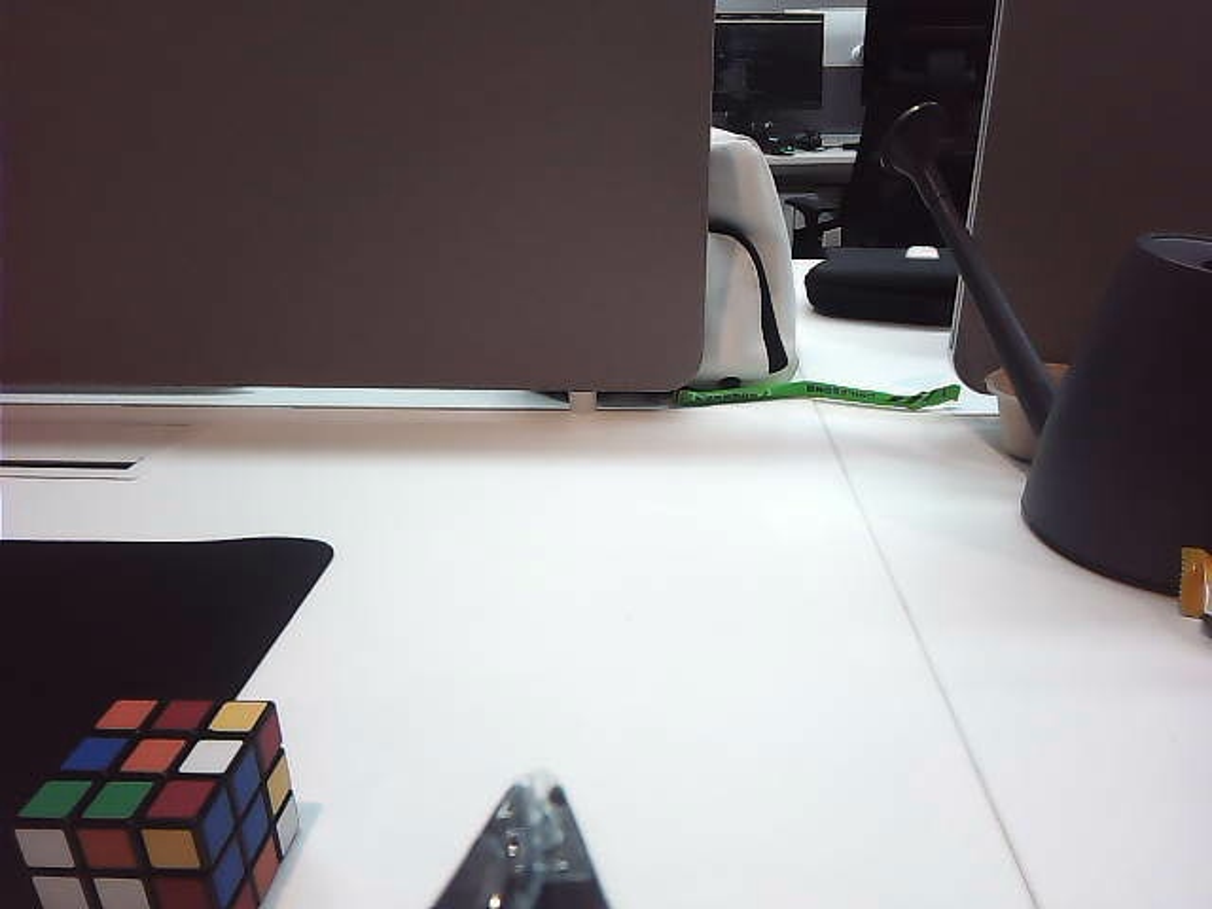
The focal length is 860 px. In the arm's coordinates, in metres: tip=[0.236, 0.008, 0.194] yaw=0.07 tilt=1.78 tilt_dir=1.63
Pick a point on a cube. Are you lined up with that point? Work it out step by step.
Cube: pixel (161, 805)
Spot straight below the gripper: below the image
Error right in the image ~ -0.130 m
Error up in the image ~ 0.126 m
Image right, in the arm's axes = (cos(yaw), sin(yaw)) = (cos(0.07), sin(0.07)) = (0.998, 0.070)
Image up, in the arm's axes = (-sin(yaw), cos(yaw)) = (-0.070, 0.998)
Move = error right * image right + error up * image up = -0.130 * (0.998, 0.070) + 0.126 * (-0.070, 0.998) = (-0.139, 0.117) m
New position = tip + move = (0.236, 0.008) + (-0.139, 0.117) = (0.097, 0.125) m
Length of the move = sqrt((-0.139)**2 + 0.117**2) = 0.182 m
Lined up (within 0.02 m)? 0.182 >= 0.02, so no
